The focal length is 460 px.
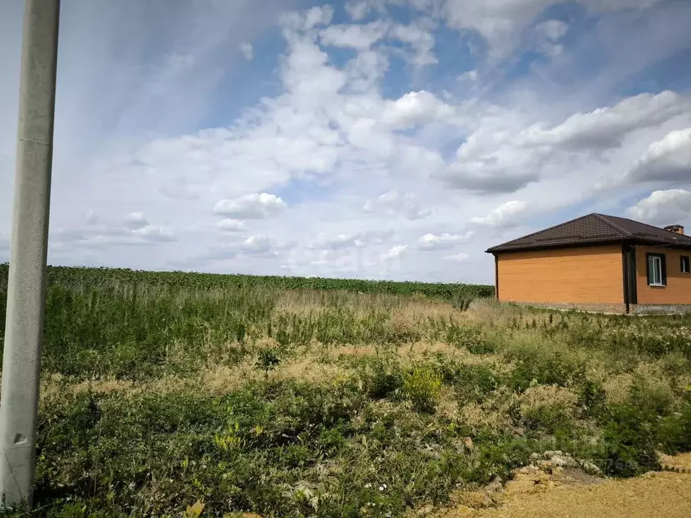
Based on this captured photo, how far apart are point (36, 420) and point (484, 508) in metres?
3.01

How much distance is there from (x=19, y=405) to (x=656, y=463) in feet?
16.2

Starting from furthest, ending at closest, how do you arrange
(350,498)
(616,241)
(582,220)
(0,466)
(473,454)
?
(582,220) → (616,241) → (473,454) → (350,498) → (0,466)

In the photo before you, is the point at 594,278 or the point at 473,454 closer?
the point at 473,454

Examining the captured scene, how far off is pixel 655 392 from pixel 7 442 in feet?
22.2

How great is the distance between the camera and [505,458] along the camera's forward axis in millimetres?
3895

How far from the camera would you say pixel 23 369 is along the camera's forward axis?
270 centimetres

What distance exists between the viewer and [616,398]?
5918mm

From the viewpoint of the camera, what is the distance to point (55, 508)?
2.83 metres

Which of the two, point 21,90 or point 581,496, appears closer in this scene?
point 21,90

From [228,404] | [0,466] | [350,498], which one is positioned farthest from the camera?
[228,404]

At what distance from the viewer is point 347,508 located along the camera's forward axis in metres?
3.04

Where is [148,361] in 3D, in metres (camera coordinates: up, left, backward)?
(-1.61, 3.07, -7.12)

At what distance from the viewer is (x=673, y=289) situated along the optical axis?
856 inches

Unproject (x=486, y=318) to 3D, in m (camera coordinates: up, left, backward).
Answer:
(-1.67, -3.92, -12.73)

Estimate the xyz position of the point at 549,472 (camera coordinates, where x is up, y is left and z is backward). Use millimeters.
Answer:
(-1816, -1735, -3879)

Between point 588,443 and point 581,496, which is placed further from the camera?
point 588,443

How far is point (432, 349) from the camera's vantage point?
27.8 feet

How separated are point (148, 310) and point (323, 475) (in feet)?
25.1

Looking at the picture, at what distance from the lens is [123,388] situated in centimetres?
561

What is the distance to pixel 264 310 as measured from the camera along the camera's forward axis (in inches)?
429

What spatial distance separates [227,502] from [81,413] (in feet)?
7.20

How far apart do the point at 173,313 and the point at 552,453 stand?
8273mm
